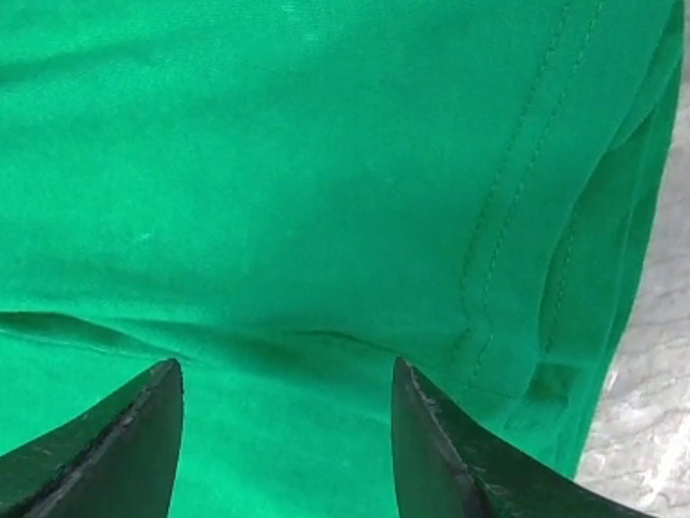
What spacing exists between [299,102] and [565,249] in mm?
73

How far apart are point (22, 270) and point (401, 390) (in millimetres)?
103

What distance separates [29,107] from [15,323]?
0.056 metres

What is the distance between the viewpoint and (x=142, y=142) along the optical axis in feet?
0.548

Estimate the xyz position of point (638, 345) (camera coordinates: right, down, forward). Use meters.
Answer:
(0.077, 0.023, 0.191)

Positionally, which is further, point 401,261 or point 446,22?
point 401,261

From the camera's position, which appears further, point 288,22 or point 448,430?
point 288,22

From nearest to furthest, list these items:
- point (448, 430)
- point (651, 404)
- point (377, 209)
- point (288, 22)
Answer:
point (448, 430)
point (288, 22)
point (377, 209)
point (651, 404)

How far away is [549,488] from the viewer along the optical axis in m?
0.083

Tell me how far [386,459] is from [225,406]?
0.048 m

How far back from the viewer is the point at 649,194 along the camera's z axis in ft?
0.573

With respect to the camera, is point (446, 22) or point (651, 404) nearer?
point (446, 22)

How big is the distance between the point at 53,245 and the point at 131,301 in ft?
0.080

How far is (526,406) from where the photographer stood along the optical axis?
186 millimetres

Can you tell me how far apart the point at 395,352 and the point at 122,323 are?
0.233 ft

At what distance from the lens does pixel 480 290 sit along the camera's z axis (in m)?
0.178

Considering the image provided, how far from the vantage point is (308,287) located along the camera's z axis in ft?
0.593

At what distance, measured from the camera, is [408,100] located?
0.539 feet

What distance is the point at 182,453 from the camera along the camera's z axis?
0.198 m

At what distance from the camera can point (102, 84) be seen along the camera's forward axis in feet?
0.526

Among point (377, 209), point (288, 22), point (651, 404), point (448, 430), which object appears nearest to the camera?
point (448, 430)

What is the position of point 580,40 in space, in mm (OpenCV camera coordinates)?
(51, -47, 158)

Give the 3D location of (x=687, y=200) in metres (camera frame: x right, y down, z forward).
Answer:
(0.083, -0.014, 0.177)
